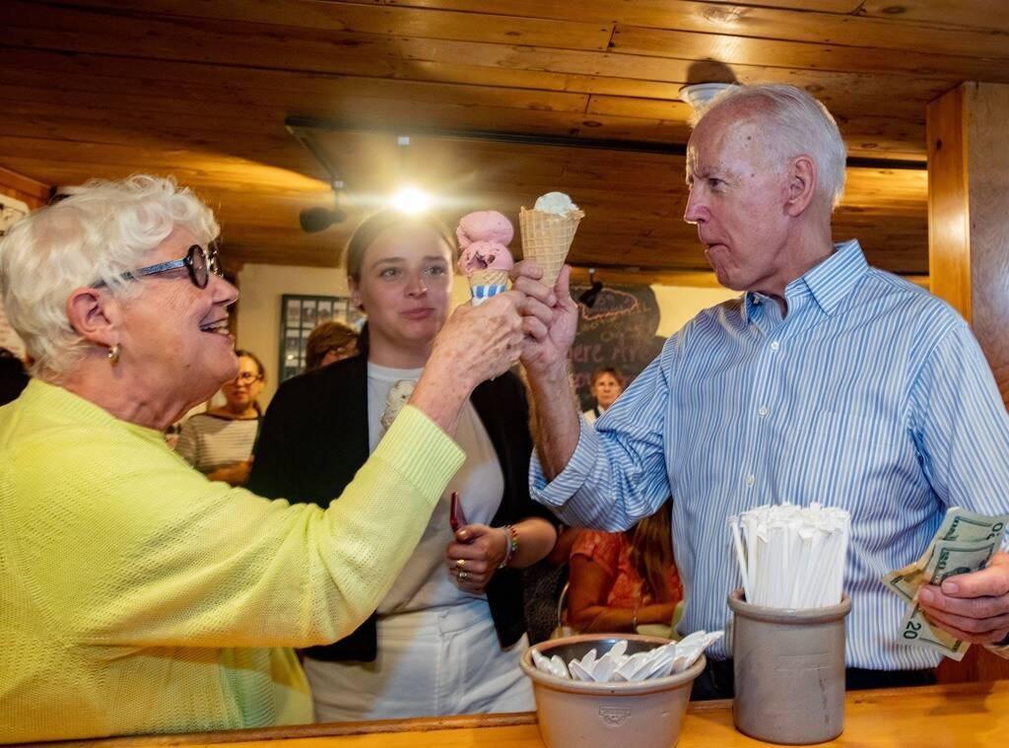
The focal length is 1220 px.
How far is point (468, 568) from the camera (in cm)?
160.8
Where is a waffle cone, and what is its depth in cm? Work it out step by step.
Position in the image: (548, 239)
Edges: (547, 285), (548, 213)
Span in the image = √((548 - 547)² + (285 - 213)²) = 72 px
True span ≈ 8.4 cm
Distance = focal length × true span / span in the image = 1220 × 8.4 / 72 = 142.3 cm
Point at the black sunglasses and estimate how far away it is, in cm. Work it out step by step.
Position in the image: (190, 262)
Edges: (95, 284), (218, 262)
Span in the image = √((218 - 95)² + (284 - 262)²) = 125 px
True span ≈ 13.1 cm
Distance = focal length × true span / span in the image = 1220 × 13.1 / 125 = 127.9 cm
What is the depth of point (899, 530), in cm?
134.9
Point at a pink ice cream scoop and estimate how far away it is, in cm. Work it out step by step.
Position in the image: (485, 242)
Edges: (481, 269), (488, 210)
Span in the image = √((488 - 481)² + (269 - 210)²) = 59 px
True span ≈ 7.1 cm
Distance = focal length × true span / span in the image = 1220 × 7.1 / 59 = 146.8 cm
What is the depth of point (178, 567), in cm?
111.6
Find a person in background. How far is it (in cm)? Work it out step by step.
Position in the image: (447, 567)
Edges: (374, 215), (447, 712)
Span in the image = √((447 - 374)² + (712 - 215)²) = 502 px
True span ≈ 71.6 cm
Distance = focal length × true span / span in the image = 1220 × 71.6 / 502 = 174.0 cm
